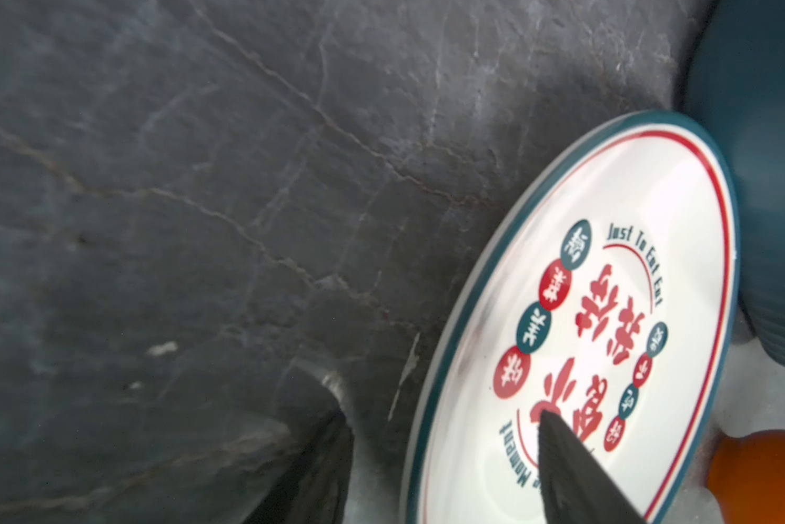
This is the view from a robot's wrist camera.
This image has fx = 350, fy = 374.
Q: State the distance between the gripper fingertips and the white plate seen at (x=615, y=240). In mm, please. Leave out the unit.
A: 98
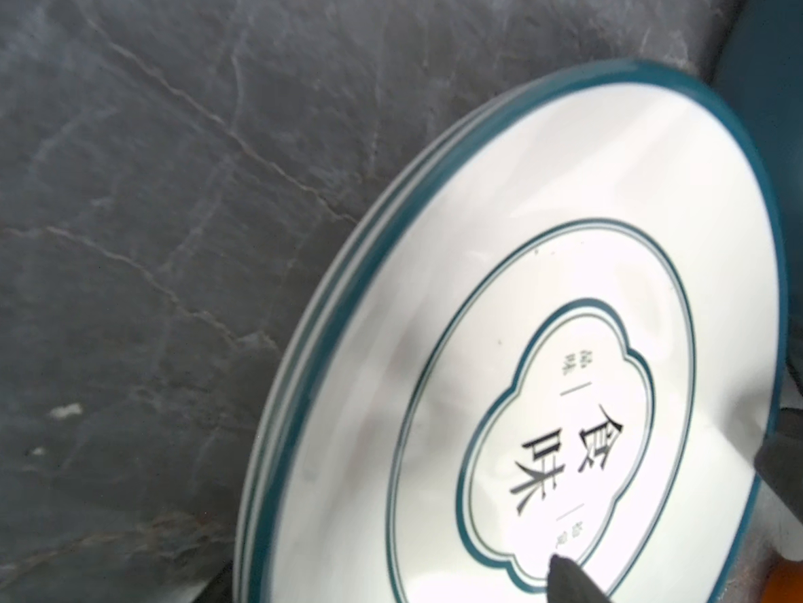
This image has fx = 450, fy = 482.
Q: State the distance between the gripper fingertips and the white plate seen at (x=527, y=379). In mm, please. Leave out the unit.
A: 55
